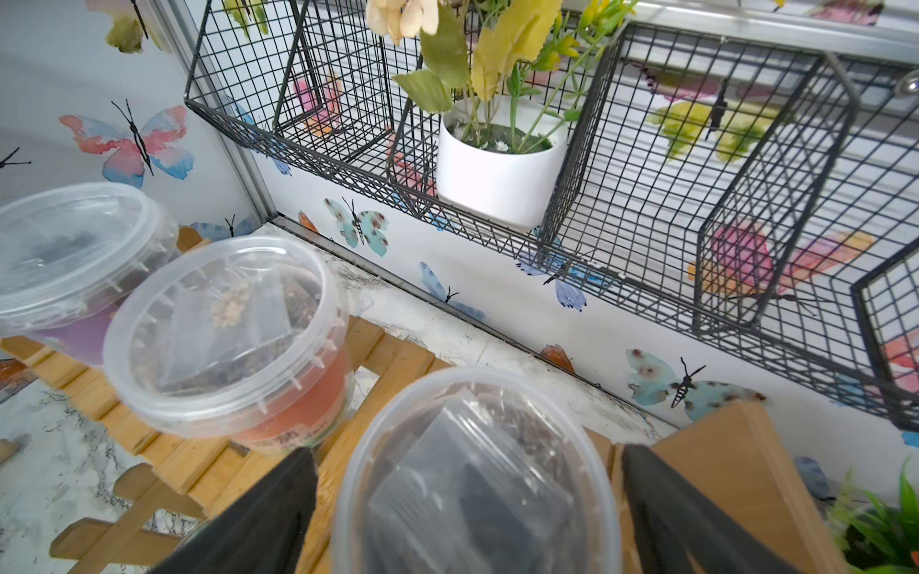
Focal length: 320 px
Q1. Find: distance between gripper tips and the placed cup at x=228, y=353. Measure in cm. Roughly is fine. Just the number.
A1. 8

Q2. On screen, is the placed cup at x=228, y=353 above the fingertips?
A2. yes

